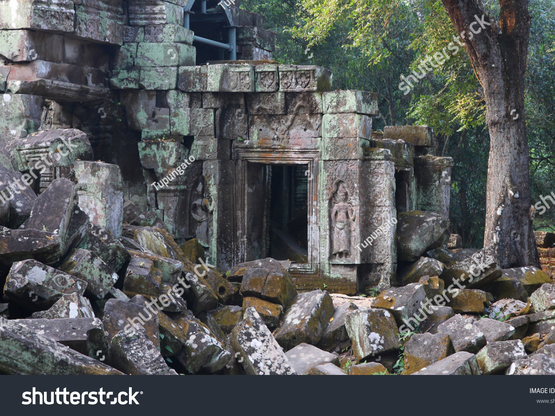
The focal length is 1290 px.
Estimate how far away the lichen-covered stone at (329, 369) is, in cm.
1034.4
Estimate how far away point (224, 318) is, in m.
12.984
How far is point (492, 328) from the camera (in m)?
12.000
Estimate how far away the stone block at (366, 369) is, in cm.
1072.7
